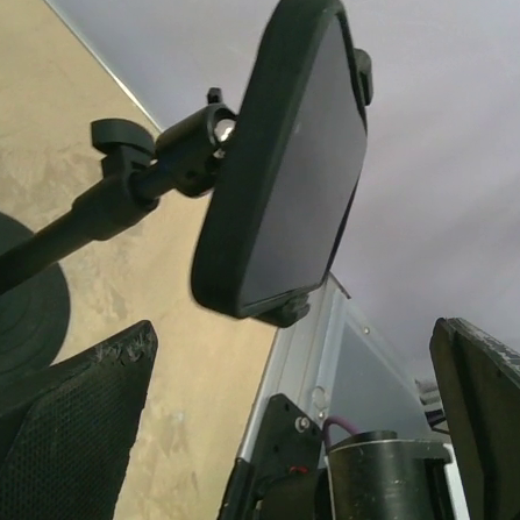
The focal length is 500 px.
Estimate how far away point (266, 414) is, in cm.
42.3
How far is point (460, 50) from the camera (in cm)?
42.9
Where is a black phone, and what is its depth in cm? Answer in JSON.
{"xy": [296, 147], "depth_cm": 10.8}
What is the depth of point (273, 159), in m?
0.10
